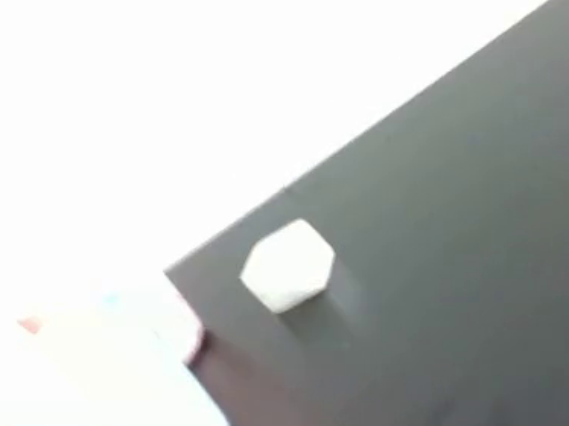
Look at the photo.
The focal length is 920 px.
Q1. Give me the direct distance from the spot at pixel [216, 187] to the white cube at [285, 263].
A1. Approx. 191 mm.

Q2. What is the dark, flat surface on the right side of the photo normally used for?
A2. Most likely for resting objects on.

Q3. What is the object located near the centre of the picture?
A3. It is a small white block that resembles a cube.

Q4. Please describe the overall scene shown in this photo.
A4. A small white block with an angular outline rests on a dark grey flat surface with a straight edge and a visible corner. The area beyond the edge at the upper left is overexposed and almost entirely white. At the lower left there is a pale, blurry shape, with a reddish-brown tint on the dark surface beside it.

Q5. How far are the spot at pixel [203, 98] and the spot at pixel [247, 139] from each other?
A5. Approx. 40 mm.

